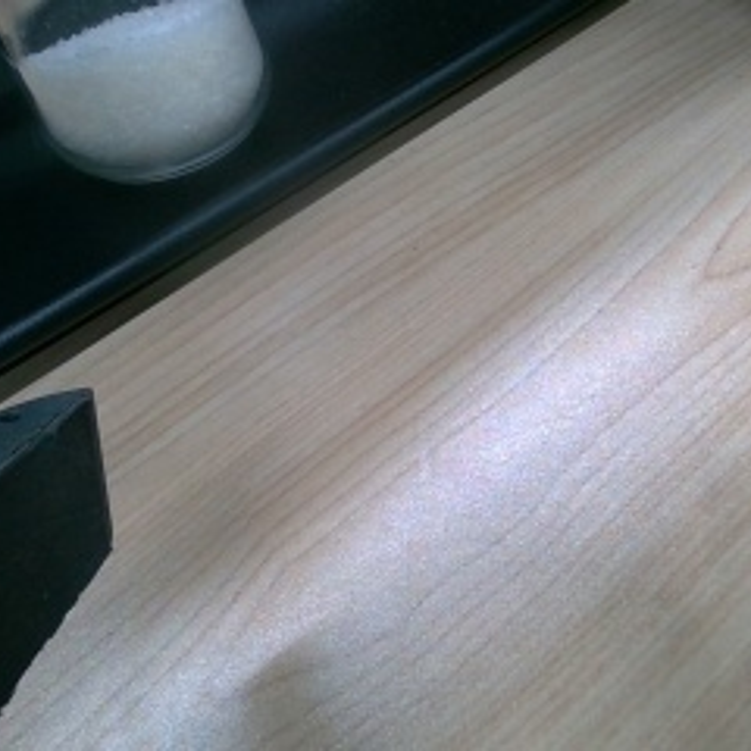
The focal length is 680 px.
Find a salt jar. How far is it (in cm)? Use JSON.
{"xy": [145, 76], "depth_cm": 16.0}
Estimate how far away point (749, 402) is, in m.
0.12
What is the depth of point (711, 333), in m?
0.14
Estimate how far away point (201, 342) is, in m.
0.16
